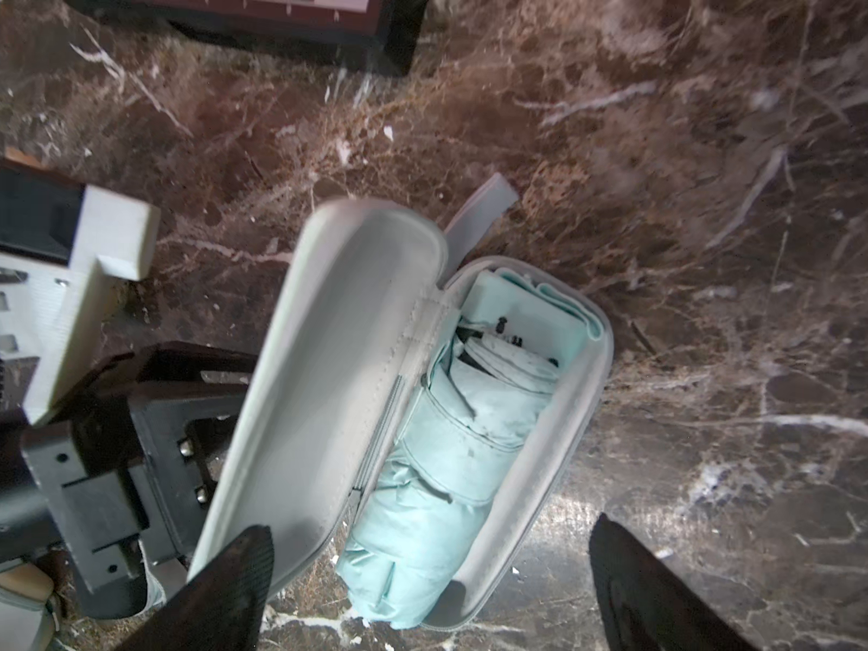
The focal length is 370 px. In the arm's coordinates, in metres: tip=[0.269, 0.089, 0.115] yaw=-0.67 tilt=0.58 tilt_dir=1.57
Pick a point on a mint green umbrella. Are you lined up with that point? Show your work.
Mint green umbrella: at (445, 451)
Going straight down, the gripper lands at: (482, 464)
Error right in the image ≈ -0.014 m
Error up in the image ≈ 0.005 m
Image right, in the arm's axes = (cos(yaw), sin(yaw)) = (cos(-0.67), sin(-0.67)) = (0.784, -0.621)
Image up, in the arm's axes = (-sin(yaw), cos(yaw)) = (0.621, 0.784)
Move = error right × image right + error up × image up = -0.014 × (0.784, -0.621) + 0.005 × (0.621, 0.784) = (-0.008, 0.013) m
Goal = tip + move = (0.269, 0.089) + (-0.008, 0.013) = (0.261, 0.102) m
Distance to move = √((-0.008)² + 0.013²) = 0.015 m
Lined up (within 0.02 m)? 0.015 < 0.02, so yes
